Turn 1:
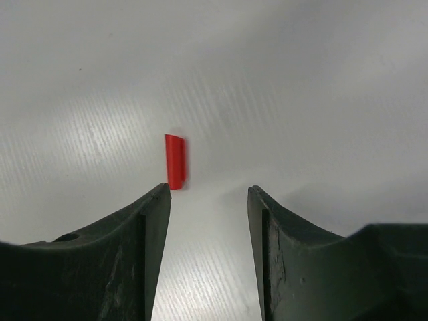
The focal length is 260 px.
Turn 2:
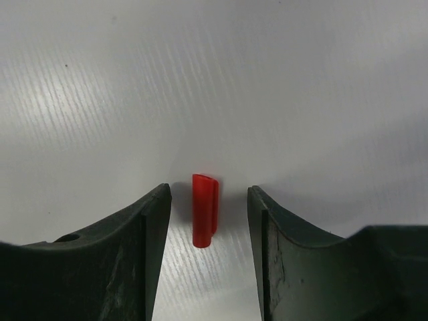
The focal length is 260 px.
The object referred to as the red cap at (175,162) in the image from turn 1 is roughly 4.0 centimeters long.
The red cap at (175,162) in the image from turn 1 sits 19.7 centimeters from the camera.
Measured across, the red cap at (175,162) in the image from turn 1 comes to 1.5 centimeters.
